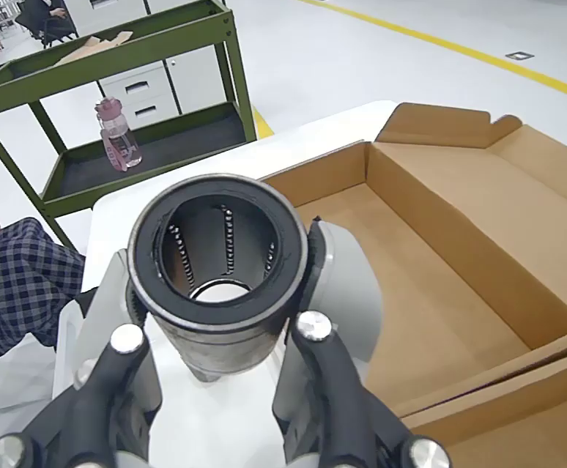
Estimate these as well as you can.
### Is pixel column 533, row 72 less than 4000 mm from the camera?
Yes.

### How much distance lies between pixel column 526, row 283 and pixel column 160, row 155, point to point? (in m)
1.022 m.

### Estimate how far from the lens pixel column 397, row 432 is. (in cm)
7.7 cm.

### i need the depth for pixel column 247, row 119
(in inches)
36.0 in.

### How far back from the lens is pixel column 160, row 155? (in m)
1.081 m.

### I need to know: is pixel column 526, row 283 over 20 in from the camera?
No.

